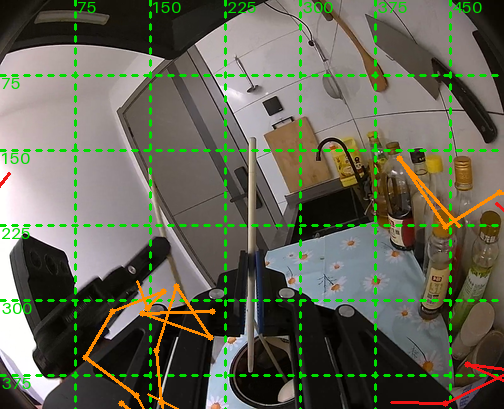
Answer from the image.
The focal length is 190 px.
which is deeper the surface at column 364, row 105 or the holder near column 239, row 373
the surface at column 364, row 105

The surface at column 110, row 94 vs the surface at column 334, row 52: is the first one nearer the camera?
no

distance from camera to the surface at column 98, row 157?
1118 mm

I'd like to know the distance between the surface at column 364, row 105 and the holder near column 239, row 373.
818 mm

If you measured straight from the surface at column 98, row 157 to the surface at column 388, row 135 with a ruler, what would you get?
1745 mm

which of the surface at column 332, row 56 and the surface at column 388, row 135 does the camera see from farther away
the surface at column 332, row 56

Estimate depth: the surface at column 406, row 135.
324 mm

